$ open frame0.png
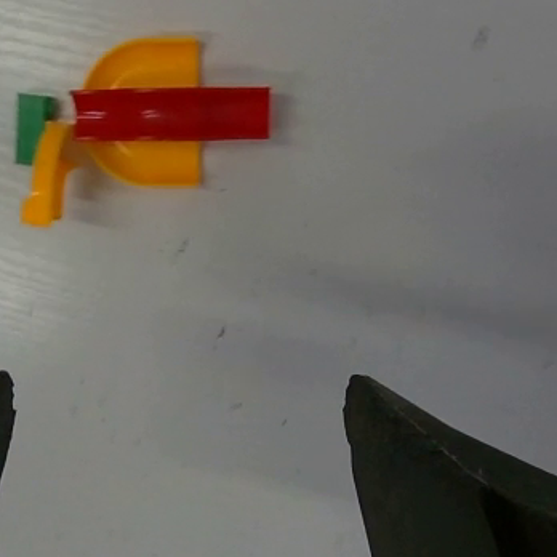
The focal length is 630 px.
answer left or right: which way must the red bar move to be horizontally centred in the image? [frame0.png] right
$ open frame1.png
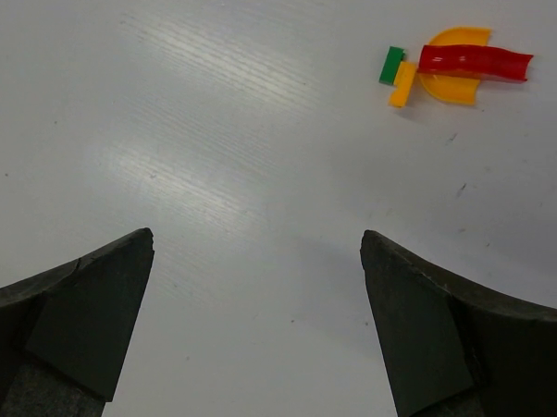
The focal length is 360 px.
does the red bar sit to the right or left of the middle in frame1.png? right
